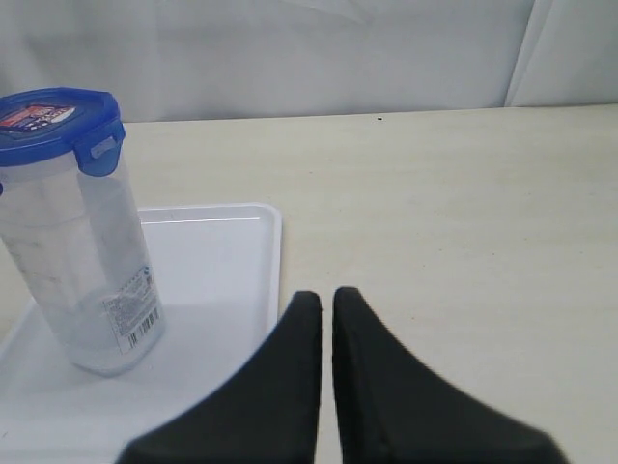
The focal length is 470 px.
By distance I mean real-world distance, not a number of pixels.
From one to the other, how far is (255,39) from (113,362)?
0.440m

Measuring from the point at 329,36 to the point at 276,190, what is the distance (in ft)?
0.761

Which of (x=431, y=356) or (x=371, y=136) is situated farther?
(x=371, y=136)

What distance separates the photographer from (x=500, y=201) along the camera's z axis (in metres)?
0.480

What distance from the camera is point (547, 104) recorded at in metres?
0.652

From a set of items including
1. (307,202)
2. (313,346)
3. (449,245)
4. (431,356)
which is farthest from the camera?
(307,202)

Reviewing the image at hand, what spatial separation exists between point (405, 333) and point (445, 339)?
0.093ft

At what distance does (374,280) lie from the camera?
0.392 meters

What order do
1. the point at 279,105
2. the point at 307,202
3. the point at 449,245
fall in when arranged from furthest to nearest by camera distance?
the point at 279,105
the point at 307,202
the point at 449,245

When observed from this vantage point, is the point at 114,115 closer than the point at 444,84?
Yes

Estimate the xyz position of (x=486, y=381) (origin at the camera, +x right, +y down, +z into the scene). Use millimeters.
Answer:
(116, 110, 312)

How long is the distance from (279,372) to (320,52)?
594 millimetres

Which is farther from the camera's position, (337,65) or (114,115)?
(337,65)

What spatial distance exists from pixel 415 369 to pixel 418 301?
30.6 centimetres

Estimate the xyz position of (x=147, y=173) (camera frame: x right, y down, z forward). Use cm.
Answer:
(-18.7, -4.5, 55.6)

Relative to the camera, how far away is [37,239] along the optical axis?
0.246 metres

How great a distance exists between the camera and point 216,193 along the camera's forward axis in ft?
1.682

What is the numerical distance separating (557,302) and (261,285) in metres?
0.231

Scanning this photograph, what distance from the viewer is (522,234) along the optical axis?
43.5 centimetres

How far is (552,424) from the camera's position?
0.938 ft

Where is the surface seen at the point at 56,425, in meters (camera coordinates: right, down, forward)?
(-0.155, 0.131, 0.296)

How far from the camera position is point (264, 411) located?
6.4cm

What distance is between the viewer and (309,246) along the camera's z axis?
0.432 m
